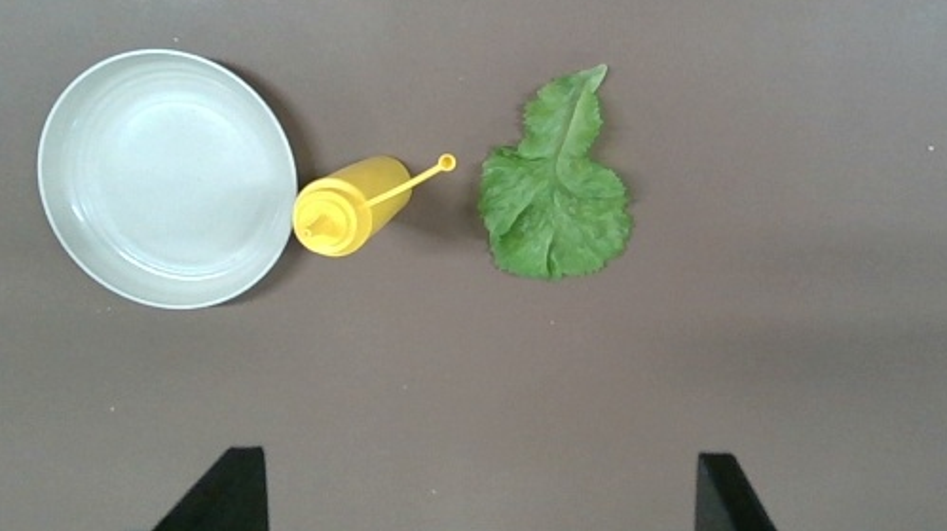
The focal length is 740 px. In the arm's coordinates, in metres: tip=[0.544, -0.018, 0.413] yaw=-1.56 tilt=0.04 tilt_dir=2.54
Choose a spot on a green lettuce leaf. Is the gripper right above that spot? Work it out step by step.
Green lettuce leaf: pixel (555, 207)
Spot straight below the gripper: (529, 202)
Error right in the picture: about 0.019 m
Error up in the picture: about -0.004 m
Picture right, in the arm's axes = (cos(yaw), sin(yaw)) = (cos(-1.56), sin(-1.56)) = (0.011, -1.000)
Picture up, in the arm's axes = (-sin(yaw), cos(yaw)) = (1.000, 0.011)
Move = error right * picture right + error up * picture up = 0.019 * (0.011, -1.000) + (-0.004) * (1.000, 0.011) = (-0.004, -0.019) m
New position = tip + move = (0.544, -0.018) + (-0.004, -0.019) = (0.540, -0.037) m
Length of the move = sqrt((-0.004)^2 + (-0.019)^2) = 0.019 m
Lined up (within 0.02 m)? 0.019 < 0.02, so yes
